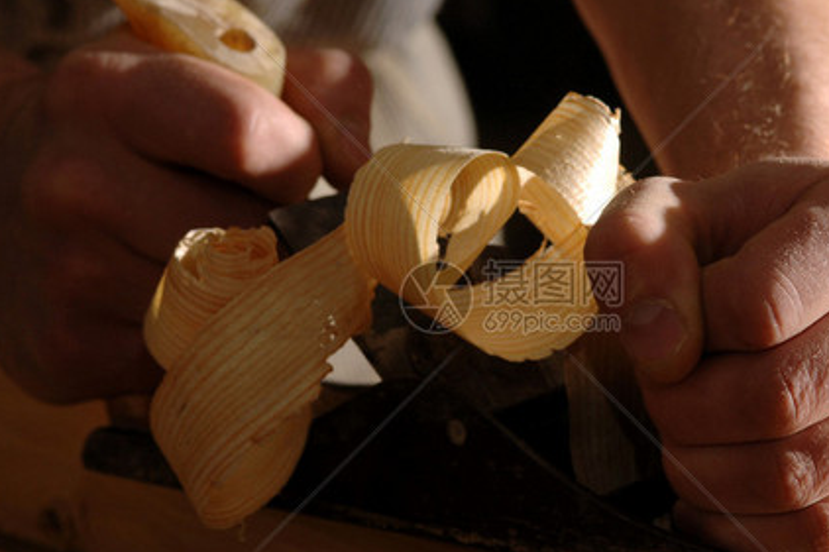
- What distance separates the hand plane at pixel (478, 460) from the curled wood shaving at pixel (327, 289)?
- 5.9 centimetres.
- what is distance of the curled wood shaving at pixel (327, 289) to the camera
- 40.2 centimetres.
